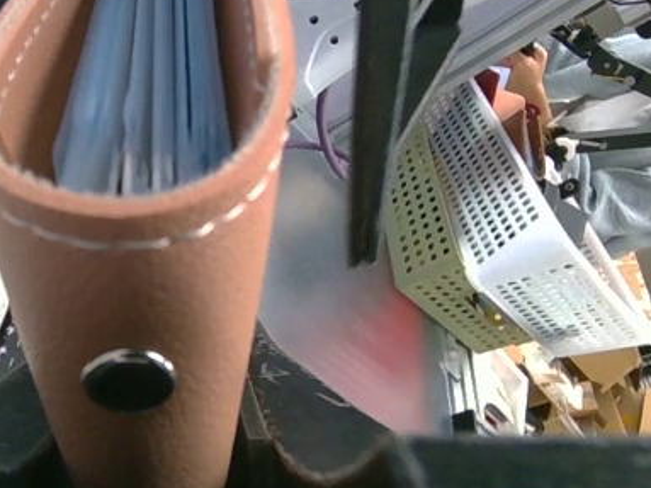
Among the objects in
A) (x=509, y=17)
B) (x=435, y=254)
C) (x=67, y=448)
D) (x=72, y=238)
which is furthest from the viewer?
(x=435, y=254)

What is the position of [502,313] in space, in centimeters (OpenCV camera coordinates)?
(19.0, 7.6, 86.7)

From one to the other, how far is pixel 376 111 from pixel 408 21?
1.5 centimetres

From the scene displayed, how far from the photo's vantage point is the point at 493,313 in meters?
0.870

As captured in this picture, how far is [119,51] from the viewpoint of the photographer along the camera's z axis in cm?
6.6

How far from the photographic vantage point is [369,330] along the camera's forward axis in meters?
0.771

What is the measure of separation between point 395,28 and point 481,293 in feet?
2.387

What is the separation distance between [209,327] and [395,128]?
77 mm

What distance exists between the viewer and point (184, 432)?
2.46 inches

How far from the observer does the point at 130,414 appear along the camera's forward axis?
0.057 meters

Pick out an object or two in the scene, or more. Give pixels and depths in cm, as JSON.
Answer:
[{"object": "glossy metal snap", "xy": [128, 380], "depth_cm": 5.3}, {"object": "card holder", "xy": [135, 257], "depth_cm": 4.5}]

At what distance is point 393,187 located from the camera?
0.934 meters

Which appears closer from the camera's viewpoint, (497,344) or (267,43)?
(267,43)

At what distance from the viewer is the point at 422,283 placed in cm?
84.5

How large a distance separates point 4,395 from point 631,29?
1080mm

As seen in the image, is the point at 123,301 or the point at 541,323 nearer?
the point at 123,301

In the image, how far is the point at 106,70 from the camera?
0.064m

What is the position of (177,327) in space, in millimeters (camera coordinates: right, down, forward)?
(-11, 6, 52)
